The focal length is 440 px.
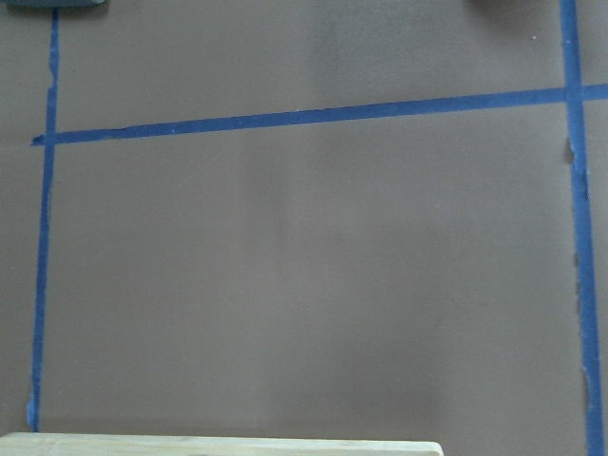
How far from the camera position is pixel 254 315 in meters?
0.323

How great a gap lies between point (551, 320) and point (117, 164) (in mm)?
339

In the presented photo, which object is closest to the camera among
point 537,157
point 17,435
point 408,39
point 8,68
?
point 537,157

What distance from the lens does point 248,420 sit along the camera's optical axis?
12.46 inches

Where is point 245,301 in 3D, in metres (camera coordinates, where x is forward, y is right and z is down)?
(0.326, -0.044, 0.056)

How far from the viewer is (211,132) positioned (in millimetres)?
343

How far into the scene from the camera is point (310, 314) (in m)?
0.315

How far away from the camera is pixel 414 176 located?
0.309 meters

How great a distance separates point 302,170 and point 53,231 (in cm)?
21.5

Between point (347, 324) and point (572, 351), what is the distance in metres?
0.145

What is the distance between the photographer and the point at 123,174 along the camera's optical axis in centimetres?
35.5

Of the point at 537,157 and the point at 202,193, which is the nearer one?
the point at 537,157

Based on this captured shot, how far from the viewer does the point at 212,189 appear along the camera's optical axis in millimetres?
339

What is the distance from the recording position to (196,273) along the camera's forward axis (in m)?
0.335

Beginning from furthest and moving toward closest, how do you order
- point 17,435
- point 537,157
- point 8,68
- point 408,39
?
point 8,68, point 17,435, point 408,39, point 537,157

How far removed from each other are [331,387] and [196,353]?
104mm

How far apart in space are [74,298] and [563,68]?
1.316ft

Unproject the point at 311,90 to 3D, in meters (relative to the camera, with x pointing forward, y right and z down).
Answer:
(0.331, 0.004, -0.102)

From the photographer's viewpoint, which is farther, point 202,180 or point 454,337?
point 202,180

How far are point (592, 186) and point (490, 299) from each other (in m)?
0.099

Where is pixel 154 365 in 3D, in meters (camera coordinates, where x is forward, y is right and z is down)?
(0.335, -0.115, 0.106)

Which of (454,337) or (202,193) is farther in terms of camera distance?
(202,193)

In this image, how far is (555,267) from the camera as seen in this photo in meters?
0.286
